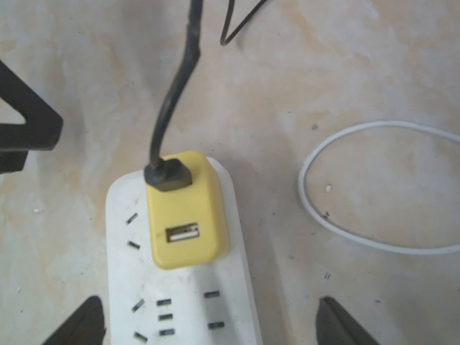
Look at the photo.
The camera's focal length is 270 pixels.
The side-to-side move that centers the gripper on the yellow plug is 1 centimetre left.
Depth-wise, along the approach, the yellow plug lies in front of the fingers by 2 centimetres.
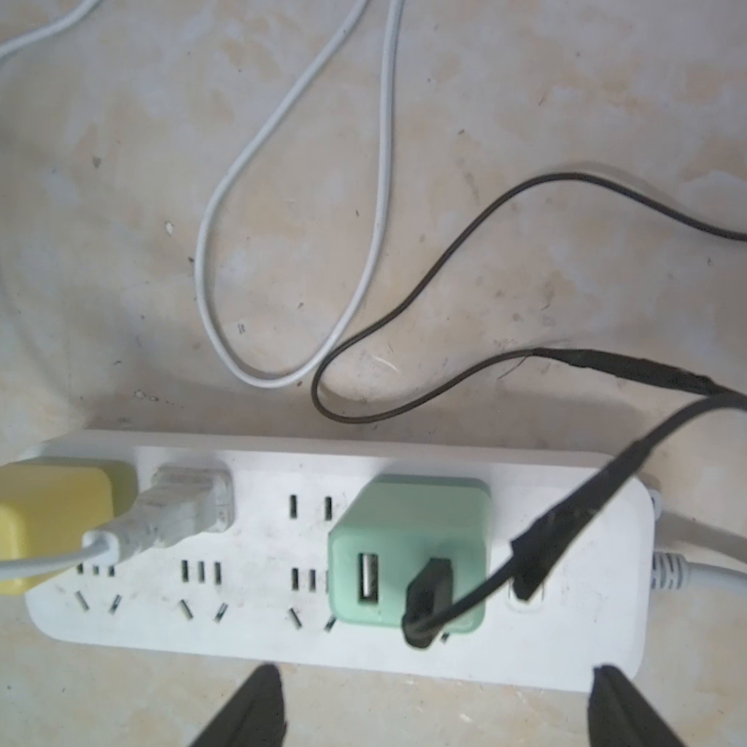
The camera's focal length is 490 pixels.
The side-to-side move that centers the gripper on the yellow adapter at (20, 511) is 12 centimetres left.
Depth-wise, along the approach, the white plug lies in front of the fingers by 6 centimetres.
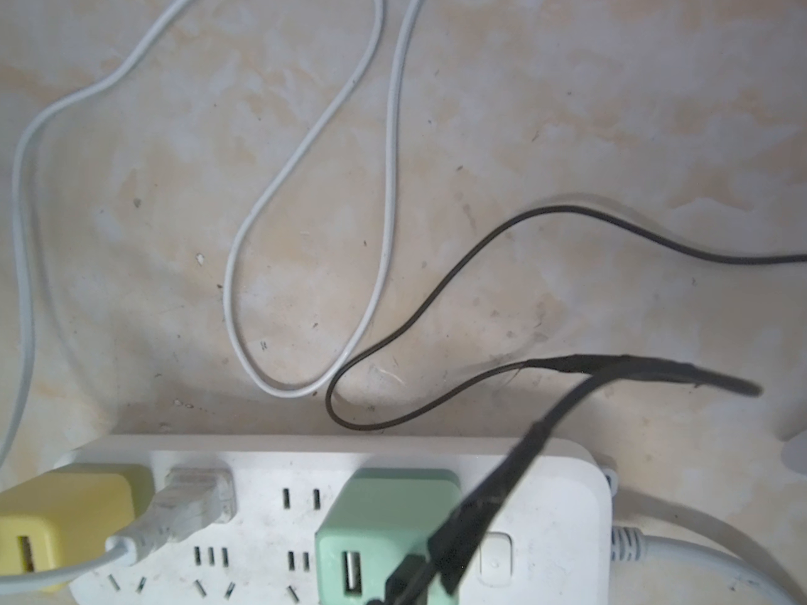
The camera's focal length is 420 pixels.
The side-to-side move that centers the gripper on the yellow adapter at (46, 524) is 11 centimetres left.
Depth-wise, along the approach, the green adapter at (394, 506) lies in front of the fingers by 4 centimetres.
